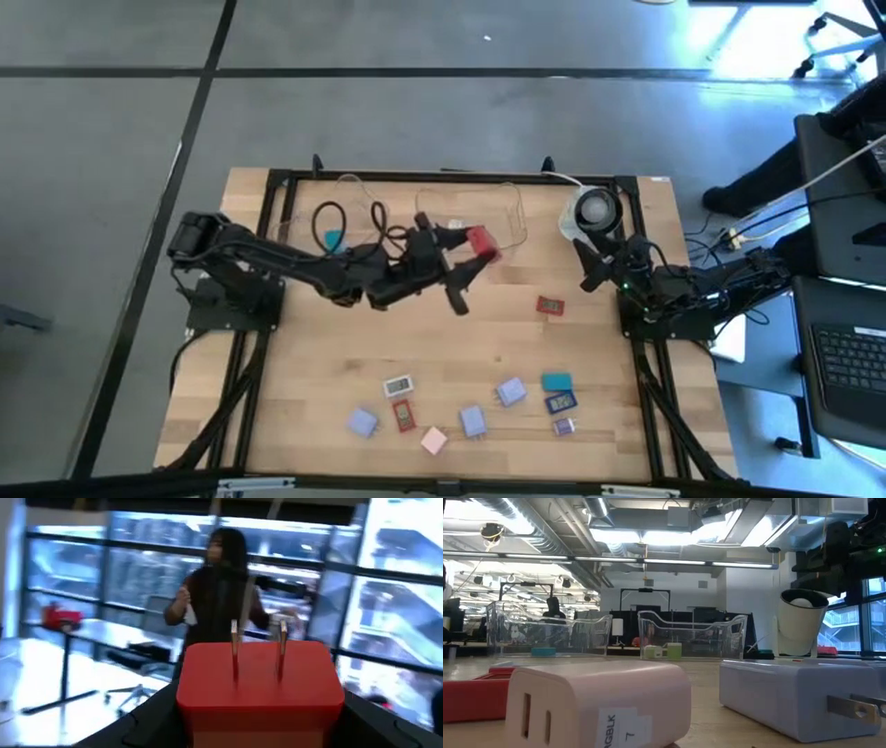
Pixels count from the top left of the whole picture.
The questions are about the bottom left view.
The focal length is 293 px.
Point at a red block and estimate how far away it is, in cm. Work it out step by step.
Location: (259, 714)
Edges: (183, 719), (337, 719)
Size in pixels = 337 − 183 = 154 px
Physical size ≈ 4.3 cm
Distance from the camera = focal length × physical size ÷ size in pixels = 293 × 4.3 ÷ 154 = 8.2 cm
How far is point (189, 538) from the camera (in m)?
3.435
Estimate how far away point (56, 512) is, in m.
3.935
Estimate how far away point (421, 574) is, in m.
2.704
